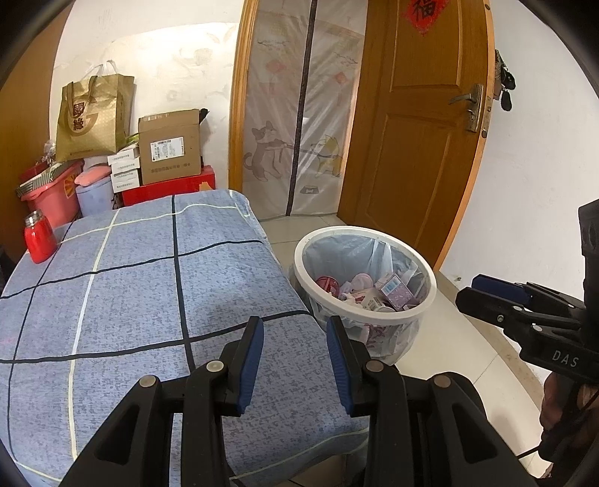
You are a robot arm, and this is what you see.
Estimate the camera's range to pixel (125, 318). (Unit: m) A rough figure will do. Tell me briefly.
Looking through the camera, pixel (125, 318) is about 0.22 m away.
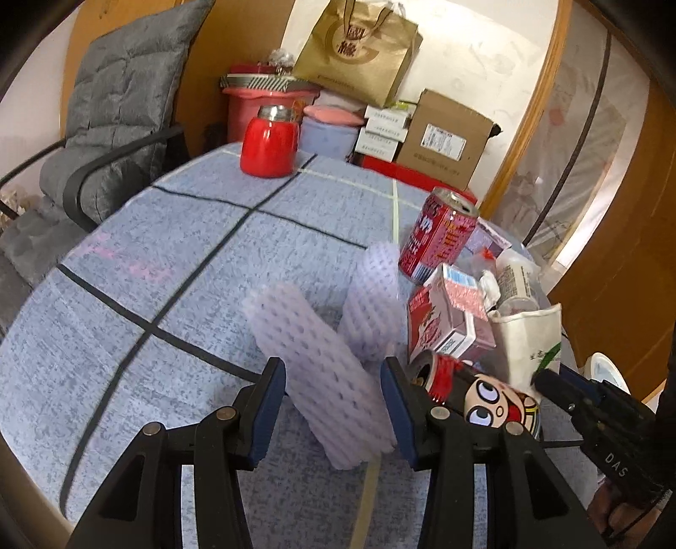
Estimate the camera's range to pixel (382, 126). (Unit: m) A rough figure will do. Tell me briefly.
Looking through the camera, pixel (382, 126) is about 0.63 m away.
